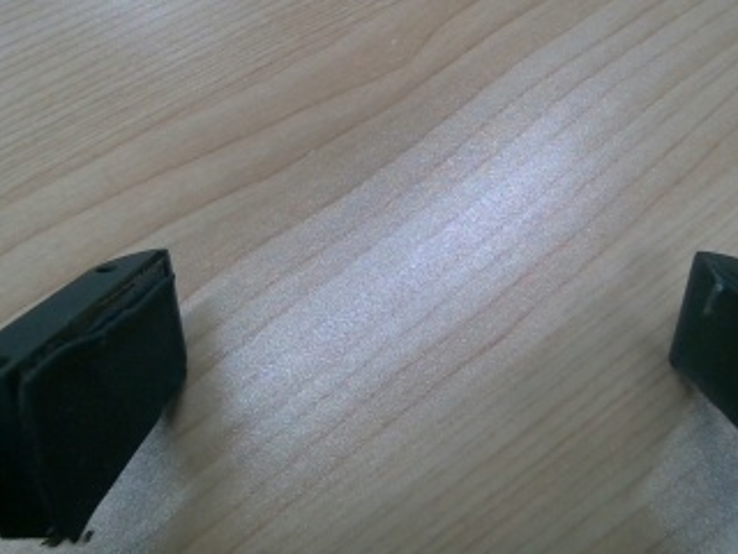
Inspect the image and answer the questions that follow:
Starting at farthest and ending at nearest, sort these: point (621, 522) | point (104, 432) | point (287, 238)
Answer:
point (287, 238) → point (621, 522) → point (104, 432)

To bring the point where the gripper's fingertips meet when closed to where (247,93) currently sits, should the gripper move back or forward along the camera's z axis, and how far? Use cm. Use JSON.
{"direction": "forward", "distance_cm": 1.8}

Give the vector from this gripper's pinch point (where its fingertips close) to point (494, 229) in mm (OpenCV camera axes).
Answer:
(13, -13, 4)

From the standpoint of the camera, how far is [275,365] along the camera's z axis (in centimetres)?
10.7

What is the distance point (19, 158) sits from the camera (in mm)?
125

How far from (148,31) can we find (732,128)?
155mm

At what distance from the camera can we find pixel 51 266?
0.380 feet

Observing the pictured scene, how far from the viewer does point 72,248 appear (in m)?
0.117

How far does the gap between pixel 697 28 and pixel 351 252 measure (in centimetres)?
11.6

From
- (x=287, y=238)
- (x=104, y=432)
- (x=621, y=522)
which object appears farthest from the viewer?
(x=287, y=238)

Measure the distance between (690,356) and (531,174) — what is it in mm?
56

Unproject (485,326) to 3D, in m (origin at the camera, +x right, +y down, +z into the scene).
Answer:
(0.025, 0.011, 0.108)

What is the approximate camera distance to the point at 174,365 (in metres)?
0.096

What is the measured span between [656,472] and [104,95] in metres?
0.155

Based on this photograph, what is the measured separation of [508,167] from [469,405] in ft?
0.189

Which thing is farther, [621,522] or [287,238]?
[287,238]

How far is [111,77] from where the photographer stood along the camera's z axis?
0.132 m

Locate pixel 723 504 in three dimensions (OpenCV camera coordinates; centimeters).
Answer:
(7.0, 4.5, 9.5)

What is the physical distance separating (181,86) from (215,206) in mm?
36

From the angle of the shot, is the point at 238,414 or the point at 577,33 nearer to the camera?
the point at 238,414

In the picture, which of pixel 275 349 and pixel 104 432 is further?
pixel 275 349

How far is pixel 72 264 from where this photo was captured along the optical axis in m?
0.116

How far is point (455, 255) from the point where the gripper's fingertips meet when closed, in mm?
8

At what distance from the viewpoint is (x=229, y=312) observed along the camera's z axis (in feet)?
0.363

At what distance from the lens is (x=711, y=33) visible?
0.132 metres

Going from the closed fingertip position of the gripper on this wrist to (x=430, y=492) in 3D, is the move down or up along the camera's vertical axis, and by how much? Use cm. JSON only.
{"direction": "down", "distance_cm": 4.0}

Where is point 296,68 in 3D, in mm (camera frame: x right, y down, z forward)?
(-19, -54, 131)
